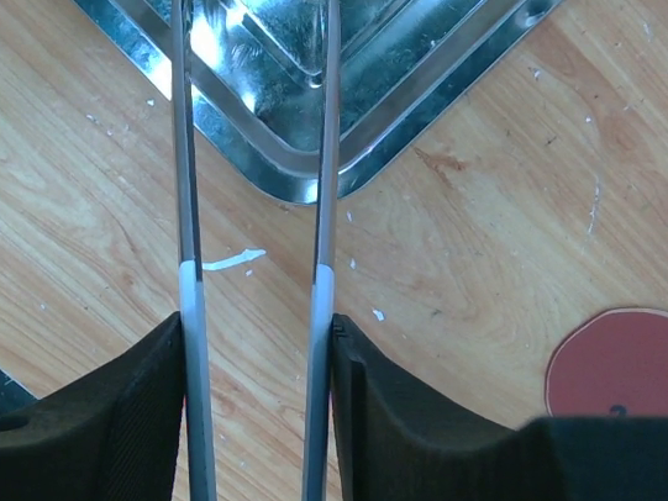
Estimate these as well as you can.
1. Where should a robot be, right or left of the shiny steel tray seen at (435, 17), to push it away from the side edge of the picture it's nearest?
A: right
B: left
A
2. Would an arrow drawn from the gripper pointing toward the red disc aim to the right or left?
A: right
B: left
A
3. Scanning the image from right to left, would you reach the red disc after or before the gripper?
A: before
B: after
A
